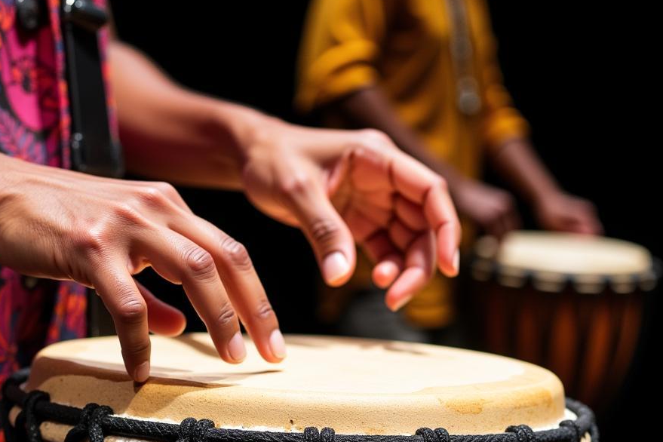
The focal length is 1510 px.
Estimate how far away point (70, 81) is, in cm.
106.3
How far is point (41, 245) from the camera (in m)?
0.88
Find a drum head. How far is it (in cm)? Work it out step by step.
Location: (307, 388)
Endpoints: (32, 376), (562, 395)
Size in pixels = √((562 - 32)² + (395 - 376)²) = 530 px
Actual size ≈ 31.7 cm
Distance from the camera = focal length × actual size / size in pixels = 1510 × 31.7 / 530 = 90.3 cm
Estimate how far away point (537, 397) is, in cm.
91.7
